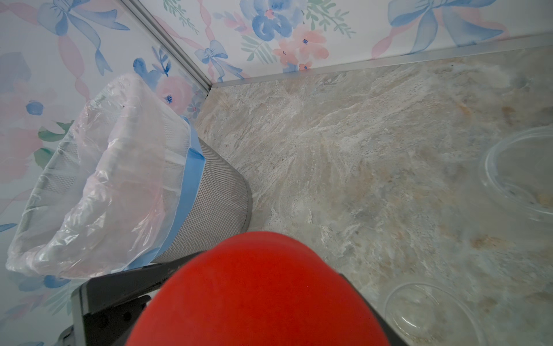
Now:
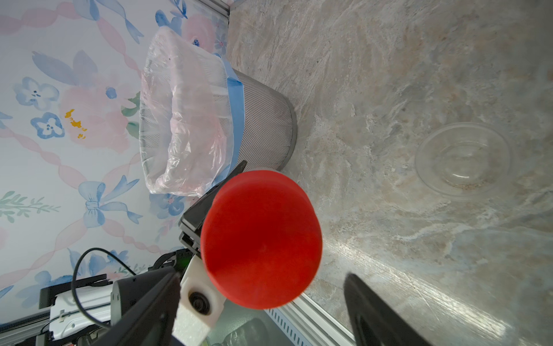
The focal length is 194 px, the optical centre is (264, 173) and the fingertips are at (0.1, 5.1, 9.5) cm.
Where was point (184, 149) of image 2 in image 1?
[93, 222]
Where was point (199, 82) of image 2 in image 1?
[153, 143]
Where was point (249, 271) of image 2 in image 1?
out of view
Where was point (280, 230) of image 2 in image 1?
out of view
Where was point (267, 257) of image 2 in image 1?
out of view
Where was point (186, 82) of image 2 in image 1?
[133, 138]
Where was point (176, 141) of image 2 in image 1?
[84, 208]
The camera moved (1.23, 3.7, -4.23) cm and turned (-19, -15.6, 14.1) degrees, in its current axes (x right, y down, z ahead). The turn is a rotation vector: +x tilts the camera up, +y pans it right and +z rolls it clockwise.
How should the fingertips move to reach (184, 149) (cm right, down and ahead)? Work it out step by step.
In image 1: (93, 222)
Lens distortion: small, but non-square pixels can throw off triangulation
Depth by eye ≈ 27.3 cm
Right of the camera ≈ -11.2 cm
Down from the camera ≈ -3.1 cm
From the fingertips = (right, down, depth) - fingertips = (-11.2, -3.1, 27.3) - (0.1, 5.1, 9.5) = (-11.3, -8.2, 17.8) cm
Between the fingers? no
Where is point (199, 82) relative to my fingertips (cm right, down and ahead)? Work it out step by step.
In image 1: (153, 143)
Lens distortion: small, but non-square pixels can throw off triangulation
Depth by eye ≈ 27.7 cm
Right of the camera ≈ -9.2 cm
Down from the camera ≈ -12.1 cm
From the fingertips = (right, down, depth) - fingertips = (-9.2, -12.1, 27.7) - (0.1, 5.1, 9.5) = (-9.3, -17.2, 18.2) cm
Between the fingers? no
